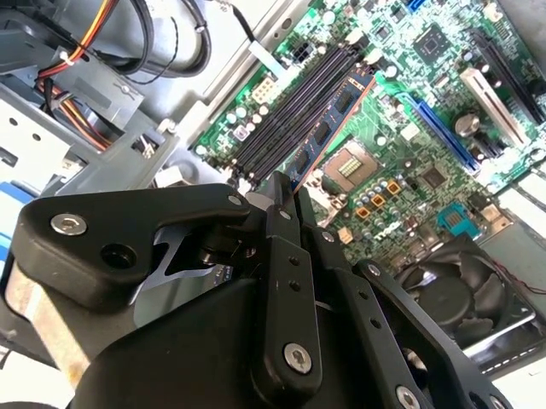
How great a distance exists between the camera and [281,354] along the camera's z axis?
0.203 ft

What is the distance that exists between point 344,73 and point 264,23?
75mm

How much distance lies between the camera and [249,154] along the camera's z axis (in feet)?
0.99

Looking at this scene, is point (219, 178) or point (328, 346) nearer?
point (328, 346)

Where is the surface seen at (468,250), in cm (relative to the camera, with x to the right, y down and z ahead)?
(16.1, 3.8, 27.4)

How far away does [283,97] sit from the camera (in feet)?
0.91

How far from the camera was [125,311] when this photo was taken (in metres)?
0.07

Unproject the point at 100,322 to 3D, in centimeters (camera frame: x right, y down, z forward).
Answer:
(-3.3, 2.3, 6.5)

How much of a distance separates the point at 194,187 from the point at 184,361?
0.190 ft

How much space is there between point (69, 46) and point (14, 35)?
0.04m

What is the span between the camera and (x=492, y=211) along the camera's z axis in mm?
307

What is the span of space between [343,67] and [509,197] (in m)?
0.20

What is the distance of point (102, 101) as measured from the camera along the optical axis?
0.792ft

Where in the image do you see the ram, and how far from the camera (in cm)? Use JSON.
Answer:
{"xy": [332, 128], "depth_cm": 14.5}

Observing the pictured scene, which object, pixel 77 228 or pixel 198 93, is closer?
pixel 77 228

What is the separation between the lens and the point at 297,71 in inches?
10.51

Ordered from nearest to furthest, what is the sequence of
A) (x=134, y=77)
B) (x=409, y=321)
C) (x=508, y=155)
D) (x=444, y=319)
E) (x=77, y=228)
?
(x=77, y=228)
(x=409, y=321)
(x=444, y=319)
(x=134, y=77)
(x=508, y=155)

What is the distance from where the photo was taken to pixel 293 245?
9.9 centimetres
